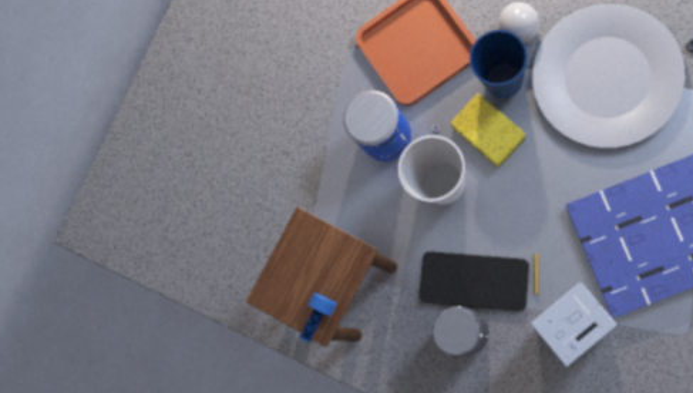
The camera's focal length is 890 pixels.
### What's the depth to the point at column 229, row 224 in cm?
131.0 centimetres

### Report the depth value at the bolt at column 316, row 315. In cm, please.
105.9 centimetres

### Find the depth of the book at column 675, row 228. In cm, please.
113.7 centimetres

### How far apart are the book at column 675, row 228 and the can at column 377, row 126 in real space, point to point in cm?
41.2 centimetres

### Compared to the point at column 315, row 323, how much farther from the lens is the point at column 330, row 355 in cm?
17.9 centimetres

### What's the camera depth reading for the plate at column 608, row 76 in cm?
120.5 centimetres

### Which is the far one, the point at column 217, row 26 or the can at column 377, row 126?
The point at column 217, row 26

